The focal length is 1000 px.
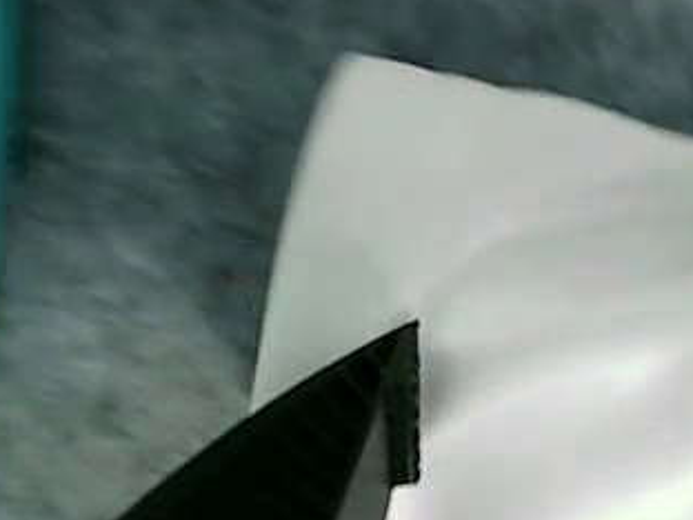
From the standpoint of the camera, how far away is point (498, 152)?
0.397 feet

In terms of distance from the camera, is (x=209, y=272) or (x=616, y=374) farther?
(x=209, y=272)

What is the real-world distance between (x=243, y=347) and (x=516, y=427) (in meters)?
0.04

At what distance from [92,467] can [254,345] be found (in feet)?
0.11

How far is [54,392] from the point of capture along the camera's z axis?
0.15 m

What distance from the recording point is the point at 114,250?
0.14 m

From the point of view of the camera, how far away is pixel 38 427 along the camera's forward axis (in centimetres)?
15.6

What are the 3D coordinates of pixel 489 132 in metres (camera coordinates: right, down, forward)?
(0.017, -0.016, 0.121)

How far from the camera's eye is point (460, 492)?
12.3 cm

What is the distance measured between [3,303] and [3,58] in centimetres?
3.7

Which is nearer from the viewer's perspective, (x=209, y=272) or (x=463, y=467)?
(x=463, y=467)

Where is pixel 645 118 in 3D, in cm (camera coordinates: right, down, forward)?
(3.9, -1.8, 12.7)

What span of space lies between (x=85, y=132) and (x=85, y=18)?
15mm

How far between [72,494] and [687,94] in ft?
0.35

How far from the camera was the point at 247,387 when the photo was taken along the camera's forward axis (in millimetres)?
149

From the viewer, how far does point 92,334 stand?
14.9 centimetres

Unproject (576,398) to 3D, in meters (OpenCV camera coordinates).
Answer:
(0.027, 0.017, 0.118)

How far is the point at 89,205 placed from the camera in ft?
0.47

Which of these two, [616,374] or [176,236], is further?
[176,236]

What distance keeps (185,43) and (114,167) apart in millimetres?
20

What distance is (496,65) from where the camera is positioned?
0.416 feet
